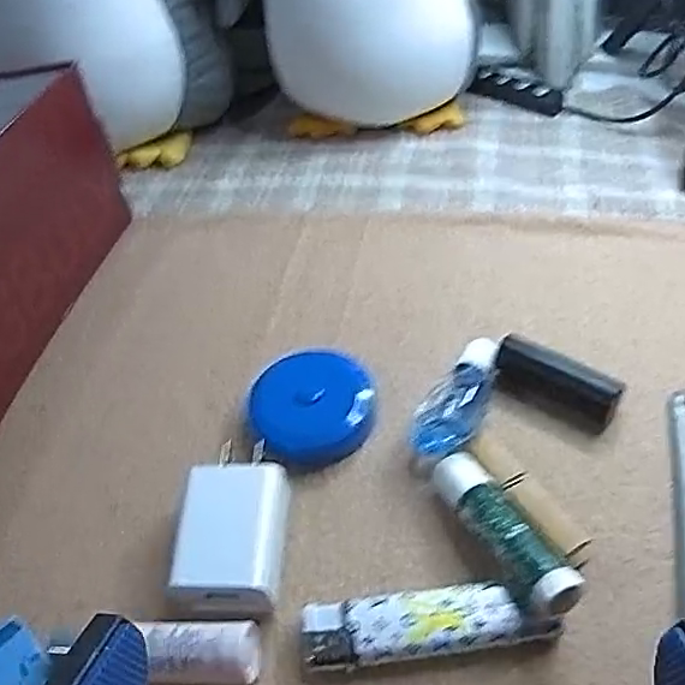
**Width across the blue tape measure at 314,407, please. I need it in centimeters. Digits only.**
5.1

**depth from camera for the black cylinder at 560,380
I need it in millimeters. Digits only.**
280

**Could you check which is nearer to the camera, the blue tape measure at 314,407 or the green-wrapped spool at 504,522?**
green-wrapped spool

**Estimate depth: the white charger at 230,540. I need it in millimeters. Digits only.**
239

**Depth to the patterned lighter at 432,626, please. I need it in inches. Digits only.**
9.0

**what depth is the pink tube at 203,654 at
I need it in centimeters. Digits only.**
21.9

